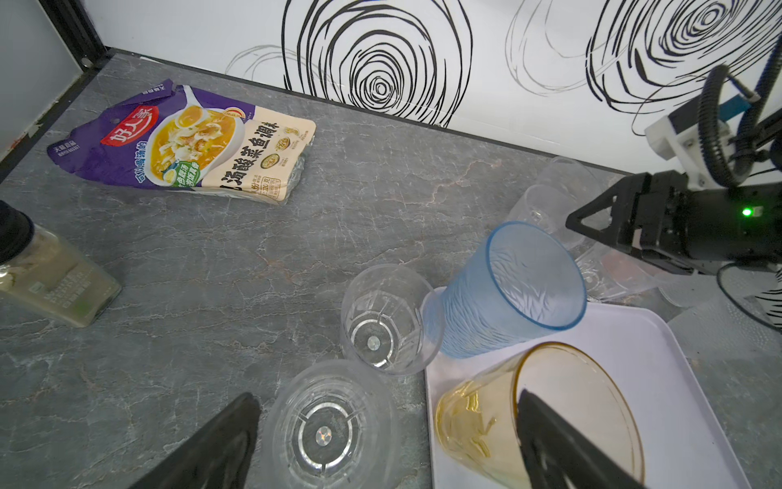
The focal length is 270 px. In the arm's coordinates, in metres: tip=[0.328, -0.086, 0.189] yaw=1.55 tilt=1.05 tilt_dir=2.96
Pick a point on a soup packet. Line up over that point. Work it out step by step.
Soup packet: pixel (180, 138)
Spot straight below the gripper: (332, 420)
Offset right in the image ≈ -0.210 m
Offset up in the image ≈ 0.266 m
Image right, in the arm's axes = (cos(yaw), sin(yaw)) = (cos(1.55), sin(1.55)) = (0.021, 1.000)
Image up, in the arm's axes = (-sin(yaw), cos(yaw)) = (-1.000, 0.021)
Move = offset right × image right + offset up × image up = -0.210 × (0.021, 1.000) + 0.266 × (-1.000, 0.021) = (-0.270, -0.204) m
Target = tip + move = (0.328, -0.086) + (-0.270, -0.204) = (0.058, -0.290) m
Distance to move = √((-0.270)² + (-0.204)²) = 0.338 m
Lined up to begin with (within 0.02 m)? 0.338 ≥ 0.02, so no
